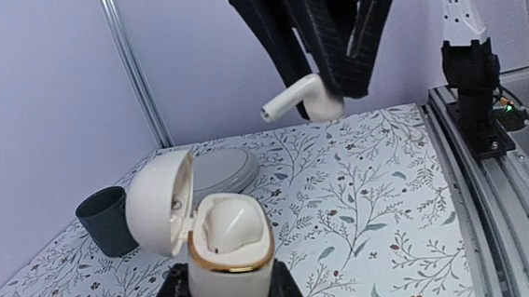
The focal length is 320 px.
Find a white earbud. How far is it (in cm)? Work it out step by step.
Location: (233, 225)
Endpoints: (205, 229), (262, 220)
Apparent span = √((262 − 205)² + (229 − 220)²) = 58 px
Real span ≈ 1.4 cm
Distance from the camera = focal length × real span / apparent span = 320 × 1.4 / 58 = 7.7 cm
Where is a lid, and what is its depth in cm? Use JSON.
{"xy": [160, 189], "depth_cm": 7.2}
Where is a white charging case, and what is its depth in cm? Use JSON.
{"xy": [229, 282], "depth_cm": 6.5}
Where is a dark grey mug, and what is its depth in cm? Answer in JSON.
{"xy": [111, 239], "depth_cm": 44.1}
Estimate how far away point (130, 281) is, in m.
0.389
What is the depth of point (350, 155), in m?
0.507
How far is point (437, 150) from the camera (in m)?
0.420
